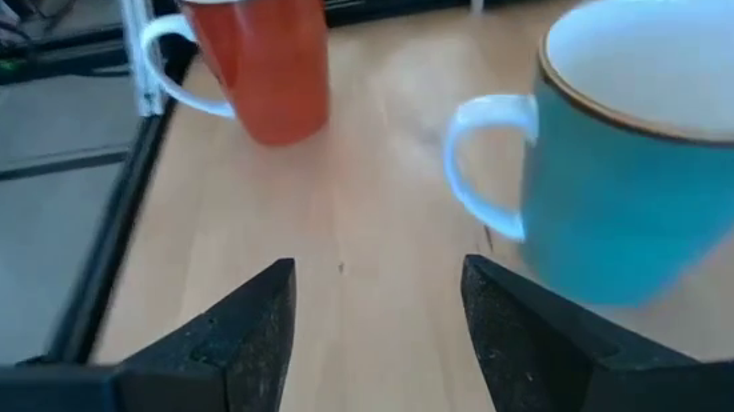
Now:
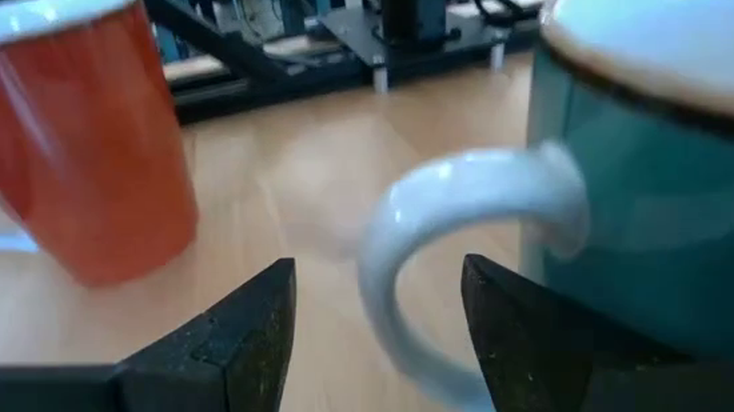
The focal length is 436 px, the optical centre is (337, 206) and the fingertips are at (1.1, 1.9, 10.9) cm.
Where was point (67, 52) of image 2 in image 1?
[277, 5]
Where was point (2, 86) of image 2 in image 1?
[238, 21]
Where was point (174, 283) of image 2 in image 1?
[315, 148]
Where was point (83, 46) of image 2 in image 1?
[286, 1]
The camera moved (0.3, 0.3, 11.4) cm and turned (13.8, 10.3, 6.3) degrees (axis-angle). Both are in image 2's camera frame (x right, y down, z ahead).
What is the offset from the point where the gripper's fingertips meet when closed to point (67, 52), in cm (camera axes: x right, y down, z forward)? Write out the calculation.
In image 1: (277, 5)
Lens distortion: small
Corrected for the turn = (277, 5) rotated by (-13.8, -10.3, -6.3) degrees = (186, 127)
Shift in x = 186 - 67 = 119 px
Pixels from centre = 186 - 337 = -151 px
Depth = (focal length · move right - pixels from centre · move ahead) / shift = (436 · 0.3 - (-151) · 11.4) / 119 = (130.8 - (-1721.4)) / 119 = 1852.2 / 119 = 15.6 cm
Right of the camera ≈ -9.8 cm
Down from the camera ≈ -5.6 cm
Offset = (right, down, depth) - fingertips = (-9.8, -5.6, 15.6) - (1.1, 1.9, 10.9) = (-10.9, -7.5, 4.7) cm
If I closed now, would that point be between the fingertips? no
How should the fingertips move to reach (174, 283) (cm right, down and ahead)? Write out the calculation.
In image 1: (315, 148)
Lens distortion: small
Corrected for the turn = (315, 148) rotated by (-13.8, -10.3, -6.3) degrees = (234, 261)
Shift in x = 234 - 174 = 60 px
Pixels from centre = 234 - 337 = -103 px
Depth = (focal length · move right - pixels from centre · move ahead) / shift = (436 · 0.3 - (-103) · 11.4) / 60 = (130.8 - (-1174.2)) / 60 = 1305 / 60 = 21.8 cm
Right of the camera = (x - centre x) · depth / focal length = (174 - 337) · 21.8 / 436 = -8.2 cm
Down from the camera = (y - centre y) · depth / focal length = (283 - 206) · 21.8 / 436 = 3.9 cm
Offset = (right, down, depth) - fingertips = (-8.2, 3.9, 21.8) - (1.1, 1.9, 10.9) = (-9.3, 2.0, 10.9) cm
If I closed now, would that point be between the fingertips? no
